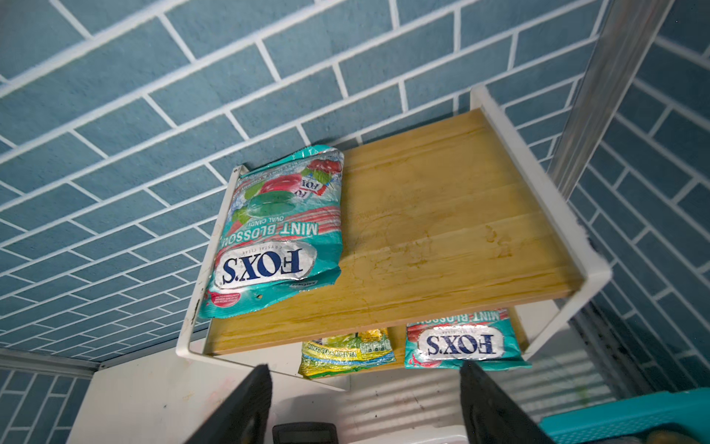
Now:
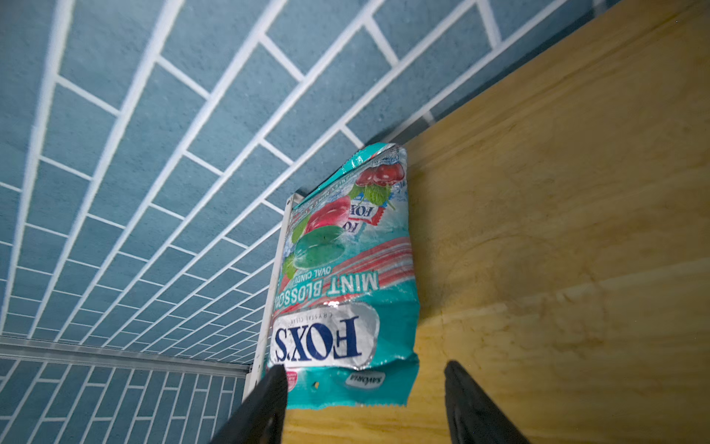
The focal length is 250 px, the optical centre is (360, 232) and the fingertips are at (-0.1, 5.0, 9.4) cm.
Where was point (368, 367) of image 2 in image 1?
[305, 278]
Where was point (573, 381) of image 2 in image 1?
[413, 278]
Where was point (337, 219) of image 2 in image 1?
[290, 187]
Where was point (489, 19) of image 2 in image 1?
[403, 95]
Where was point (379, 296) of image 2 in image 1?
[317, 239]
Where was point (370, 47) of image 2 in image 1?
[332, 81]
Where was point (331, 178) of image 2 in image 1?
[281, 160]
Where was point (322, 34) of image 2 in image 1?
[303, 58]
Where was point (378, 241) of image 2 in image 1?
[321, 205]
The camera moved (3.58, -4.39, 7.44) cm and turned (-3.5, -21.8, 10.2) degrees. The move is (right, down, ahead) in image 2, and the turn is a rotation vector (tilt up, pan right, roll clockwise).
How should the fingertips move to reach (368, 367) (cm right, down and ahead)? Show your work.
In image 1: (305, 278)
Lens distortion: small
Without the rotation = (305, 278) rotated by (3.5, 21.8, -10.2) degrees = (409, 262)
Shift in y = 262 − 367 = -105 px
Pixels from centre = 262 − 232 = 30 px
Depth = (focal length × move down − pixels from centre × move ahead) ÷ shift = (250 × (-4.39) − 30 × 7.44) ÷ (-105) = (-1097.5 − 223.2) ÷ (-105) = -1320.7 ÷ (-105) = 12.6 cm
Right of the camera ≈ 0.4 cm
Down from the camera ≈ 6.4 cm
Offset = (right, down, depth) − fingertips = (0.4, 6.4, 12.6) − (-0.1, 5.0, 9.4) = (0.5, 1.4, 3.2) cm
Between the fingers? no
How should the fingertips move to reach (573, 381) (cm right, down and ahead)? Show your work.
In image 1: (413, 278)
Lens distortion: small
Without the rotation = (413, 278) rotated by (3.5, 21.8, -10.2) degrees = (533, 248)
Shift in y = 248 − 381 = -133 px
Pixels from centre = 248 − 232 = 16 px
Depth = (focal length × move down − pixels from centre × move ahead) ÷ shift = (250 × (-4.39) − 16 × 7.44) ÷ (-133) = (-1097.5 − 119.04) ÷ (-133) = -1216.54 ÷ (-133) = 9.1 cm
Right of the camera ≈ 7.7 cm
Down from the camera ≈ 5.1 cm
Offset = (right, down, depth) − fingertips = (7.7, 5.1, 9.1) − (-0.1, 5.0, 9.4) = (7.8, 0.1, -0.3) cm
Between the fingers? no
